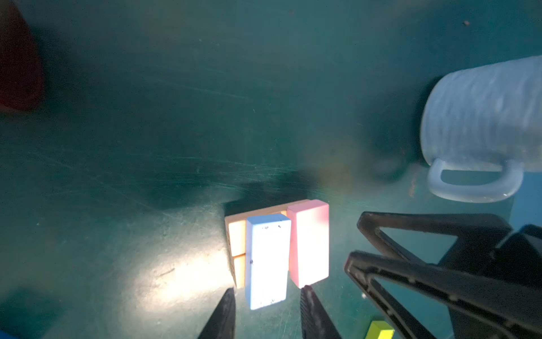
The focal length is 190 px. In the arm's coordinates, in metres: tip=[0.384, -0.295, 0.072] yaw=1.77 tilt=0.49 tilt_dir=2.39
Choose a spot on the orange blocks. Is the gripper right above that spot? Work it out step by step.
Orange blocks: at (237, 243)
Spot straight below the gripper: (239, 249)
Gap right in the image ≈ -0.001 m
Gap up in the image ≈ 0.004 m
Image right, in the arm's axes = (cos(yaw), sin(yaw)) = (cos(1.77), sin(1.77)) = (-0.198, 0.980)
Image up, in the arm's axes = (-sin(yaw), cos(yaw)) = (-0.980, -0.198)
Move = gap right × image right + gap up × image up = -0.001 × (-0.198, 0.980) + 0.004 × (-0.980, -0.198) = (-0.004, -0.002) m
New position = tip + move = (0.384, -0.295) + (-0.004, -0.002) = (0.380, -0.297) m
Length of the move = √((-0.004)² + (-0.002)²) = 0.004 m
Lined up (within 0.02 m)? 0.004 < 0.02, so yes
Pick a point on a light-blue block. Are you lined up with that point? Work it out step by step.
Light-blue block: at (265, 261)
Spot straight below the gripper: (239, 249)
Gap right in the image ≈ 0.015 m
Gap up in the image ≈ -0.004 m
Image right, in the arm's axes = (cos(yaw), sin(yaw)) = (cos(1.77), sin(1.77)) = (-0.198, 0.980)
Image up, in the arm's axes = (-sin(yaw), cos(yaw)) = (-0.980, -0.198)
Move = gap right × image right + gap up × image up = 0.015 × (-0.198, 0.980) + (-0.004) × (-0.980, -0.198) = (0.001, 0.015) m
New position = tip + move = (0.384, -0.295) + (0.001, 0.015) = (0.385, -0.280) m
Length of the move = √(0.001² + 0.015²) = 0.015 m
Lined up (within 0.02 m)? 0.015 < 0.02, so yes
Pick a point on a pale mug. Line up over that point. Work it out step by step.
Pale mug: at (481, 123)
Spot straight below the gripper: (239, 249)
Gap right in the image ≈ 0.213 m
Gap up in the image ≈ 0.088 m
Image right, in the arm's axes = (cos(yaw), sin(yaw)) = (cos(1.77), sin(1.77)) = (-0.198, 0.980)
Image up, in the arm's axes = (-sin(yaw), cos(yaw)) = (-0.980, -0.198)
Move = gap right × image right + gap up × image up = 0.213 × (-0.198, 0.980) + 0.088 × (-0.980, -0.198) = (-0.128, 0.191) m
New position = tip + move = (0.384, -0.295) + (-0.128, 0.191) = (0.256, -0.104) m
Length of the move = √((-0.128)² + 0.191²) = 0.230 m
Lined up before the move (within 0.02 m)? 0.230 ≥ 0.02, so no
